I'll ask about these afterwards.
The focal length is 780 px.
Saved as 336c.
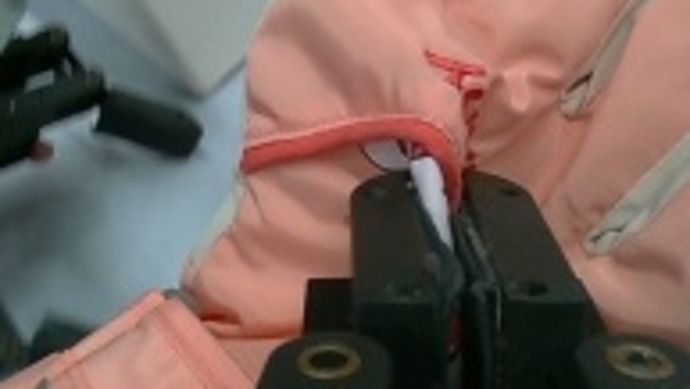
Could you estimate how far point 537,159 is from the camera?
0.105 m.
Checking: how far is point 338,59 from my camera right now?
0.101 m.
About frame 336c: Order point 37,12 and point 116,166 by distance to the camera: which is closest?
Point 116,166.
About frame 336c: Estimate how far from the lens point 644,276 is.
0.089 m.
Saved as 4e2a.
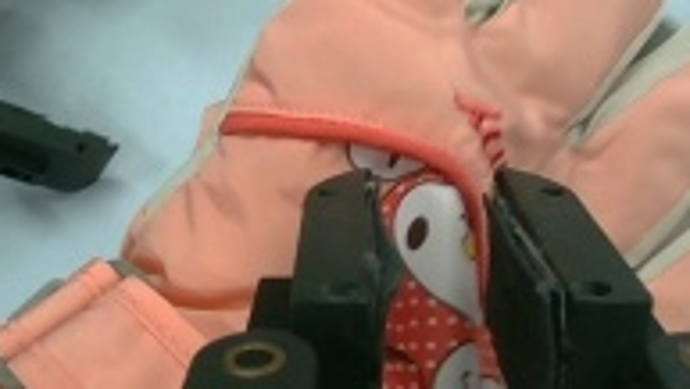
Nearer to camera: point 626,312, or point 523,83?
Point 626,312.
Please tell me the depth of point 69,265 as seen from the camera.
0.236 m.
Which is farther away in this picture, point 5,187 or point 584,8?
Point 5,187.
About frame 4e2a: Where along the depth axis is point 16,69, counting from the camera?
0.285 m.
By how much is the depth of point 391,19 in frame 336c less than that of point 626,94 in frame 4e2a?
0.068 m.
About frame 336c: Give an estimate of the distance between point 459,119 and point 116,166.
0.270 m.
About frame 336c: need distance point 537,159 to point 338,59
0.030 m.
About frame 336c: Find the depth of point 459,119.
0.097 m.
